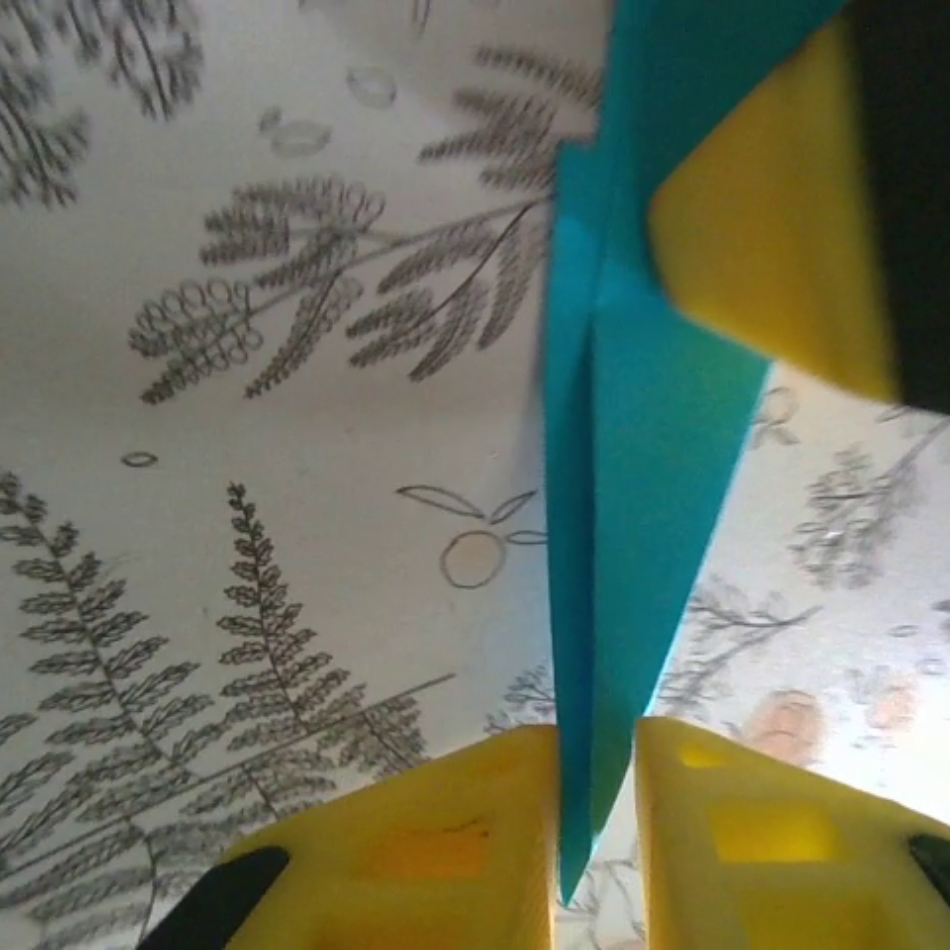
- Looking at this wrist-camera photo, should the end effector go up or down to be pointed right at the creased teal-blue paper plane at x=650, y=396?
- up
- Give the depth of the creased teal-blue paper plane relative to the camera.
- 11 cm
